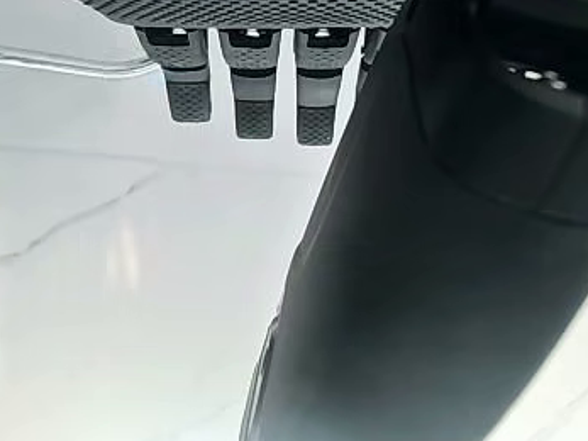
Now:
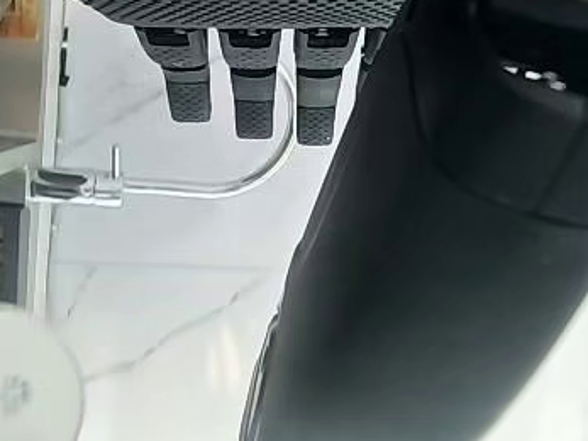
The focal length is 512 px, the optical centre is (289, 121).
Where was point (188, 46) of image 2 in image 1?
on the gripper
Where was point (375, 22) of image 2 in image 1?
on the gripper
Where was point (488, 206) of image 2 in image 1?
on the gripper
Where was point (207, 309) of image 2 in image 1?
[101, 199]
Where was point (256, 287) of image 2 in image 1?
[156, 177]
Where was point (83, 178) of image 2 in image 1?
out of view
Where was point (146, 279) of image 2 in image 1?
[29, 165]
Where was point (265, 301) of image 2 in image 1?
[164, 191]
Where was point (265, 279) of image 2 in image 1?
[165, 169]
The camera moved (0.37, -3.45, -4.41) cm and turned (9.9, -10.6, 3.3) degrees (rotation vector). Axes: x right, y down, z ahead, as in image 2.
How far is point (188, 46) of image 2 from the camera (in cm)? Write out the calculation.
Match in image 1: it moves with the camera, so can't triangulate
Depth ≈ 14.8 cm
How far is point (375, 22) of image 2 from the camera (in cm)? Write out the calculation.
Match in image 1: it moves with the camera, so can't triangulate
Depth ≈ 11.2 cm
